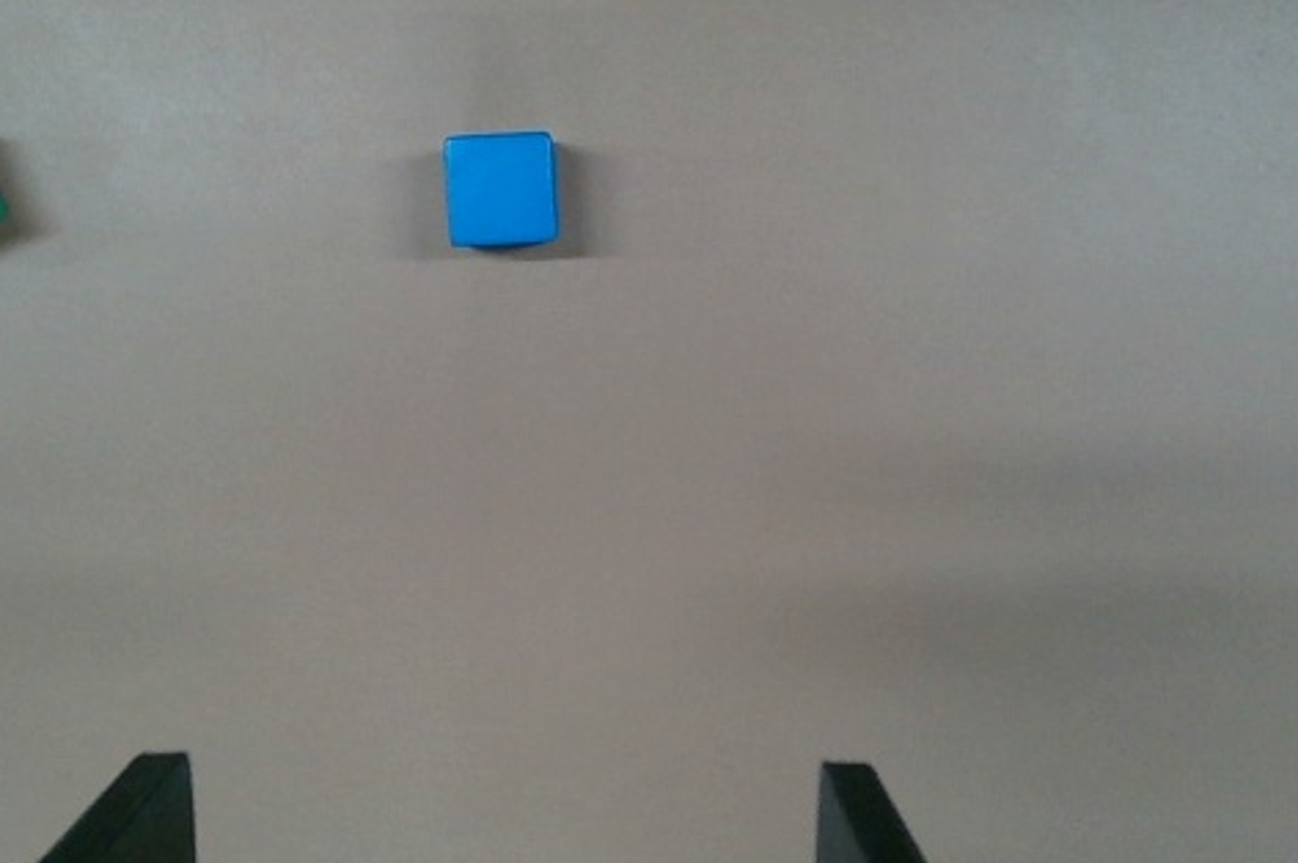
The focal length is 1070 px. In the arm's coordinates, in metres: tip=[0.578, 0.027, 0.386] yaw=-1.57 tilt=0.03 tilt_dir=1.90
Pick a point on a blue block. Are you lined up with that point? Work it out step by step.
Blue block: pixel (499, 174)
Spot straight below the gripper: (583, 419)
Gap right in the picture ≈ -0.034 m
Gap up in the picture ≈ 0.119 m
Picture right, in the arm's axes = (cos(yaw), sin(yaw)) = (cos(-1.57), sin(-1.57)) = (0.001, -1.000)
Picture up, in the arm's axes = (-sin(yaw), cos(yaw)) = (1.000, 0.001)
Move = gap right · picture right + gap up · picture up = -0.034 · (0.001, -1.000) + 0.119 · (1.000, 0.001) = (0.119, 0.034) m
New position = tip + move = (0.578, 0.027) + (0.119, 0.034) = (0.697, 0.061) m
Distance to move = √(0.119² + 0.034²) = 0.124 m
Lined up (within 0.02 m)? 0.124 ≥ 0.02, so no
